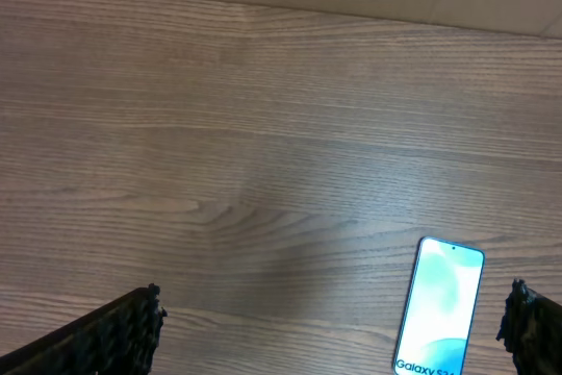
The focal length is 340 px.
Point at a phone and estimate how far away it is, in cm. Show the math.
Location: (432, 343)
Opposite edges: (407, 304), (472, 318)
Apparent span = √((472 − 407)² + (318 − 304)²) = 66 px
Real span ≈ 7.5 cm
Depth = focal length × real span ÷ apparent span = 340 × 7.5 ÷ 66 = 38.6 cm
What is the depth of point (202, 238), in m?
0.393
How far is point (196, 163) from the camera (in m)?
0.402
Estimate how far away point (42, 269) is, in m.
0.386
